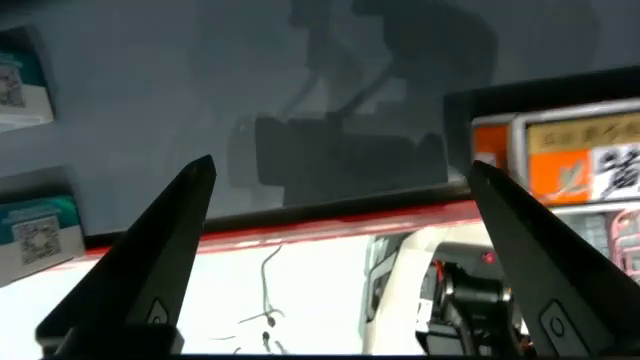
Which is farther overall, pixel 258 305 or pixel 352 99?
pixel 258 305

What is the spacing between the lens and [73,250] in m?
0.19

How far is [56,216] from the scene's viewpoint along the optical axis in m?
0.18

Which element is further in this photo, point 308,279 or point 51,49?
point 308,279

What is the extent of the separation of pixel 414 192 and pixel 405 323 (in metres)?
0.78

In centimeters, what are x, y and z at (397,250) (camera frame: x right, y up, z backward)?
(20.0, -16.6, -85.6)

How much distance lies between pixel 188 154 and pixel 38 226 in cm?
9.0

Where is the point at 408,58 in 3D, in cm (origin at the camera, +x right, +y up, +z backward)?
(4.1, 6.0, -15.1)

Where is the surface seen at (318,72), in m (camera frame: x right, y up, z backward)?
(-0.001, 0.055, -0.157)

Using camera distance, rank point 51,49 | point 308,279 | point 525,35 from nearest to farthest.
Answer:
point 525,35
point 51,49
point 308,279

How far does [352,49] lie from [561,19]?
0.293 ft

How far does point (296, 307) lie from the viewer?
1.18 metres

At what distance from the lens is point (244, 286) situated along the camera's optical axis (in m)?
1.17

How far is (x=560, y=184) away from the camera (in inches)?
4.45

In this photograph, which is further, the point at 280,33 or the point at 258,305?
the point at 258,305

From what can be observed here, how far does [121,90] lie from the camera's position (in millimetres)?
173

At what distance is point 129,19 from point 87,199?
0.10m

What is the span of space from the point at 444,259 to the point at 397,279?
0.445 feet

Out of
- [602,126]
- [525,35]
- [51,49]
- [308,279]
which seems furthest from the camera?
[308,279]

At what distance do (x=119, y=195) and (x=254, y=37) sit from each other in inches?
4.64

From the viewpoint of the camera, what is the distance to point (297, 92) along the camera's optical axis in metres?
0.16

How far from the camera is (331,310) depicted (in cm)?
118.0

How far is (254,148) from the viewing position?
0.17 meters
